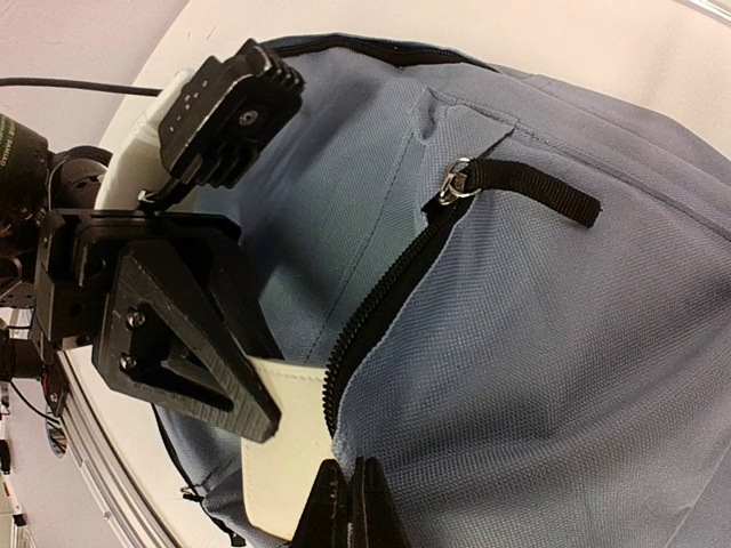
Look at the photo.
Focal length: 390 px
Camera-to-point at column 91, row 505 range in inches? Format: JSON -> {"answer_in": 15}
How much distance separates the camera from the point at column 352, row 295 in inches? Format: JSON -> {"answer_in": 7}
depth check: the point at column 78, row 172 beyond the point at column 80, row 127? Format: JSON -> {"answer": false}
